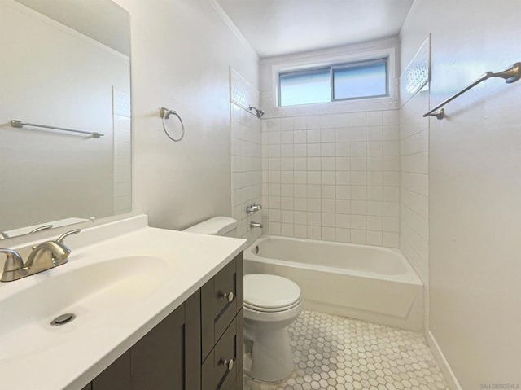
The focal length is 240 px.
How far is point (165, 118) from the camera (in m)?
1.291
